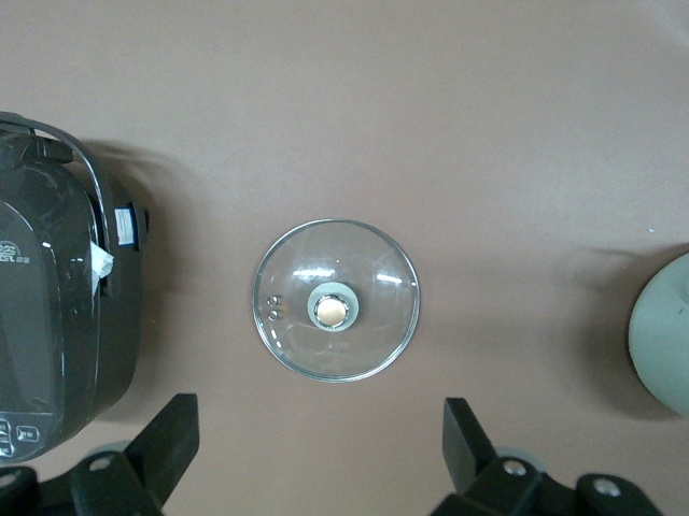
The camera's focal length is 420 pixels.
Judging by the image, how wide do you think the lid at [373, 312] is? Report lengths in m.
It measures about 0.24 m.
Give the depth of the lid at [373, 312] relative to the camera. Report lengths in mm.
That's 604 mm.
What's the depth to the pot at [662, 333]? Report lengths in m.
0.51 m or so.
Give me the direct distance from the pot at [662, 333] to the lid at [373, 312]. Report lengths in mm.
About 367 mm.
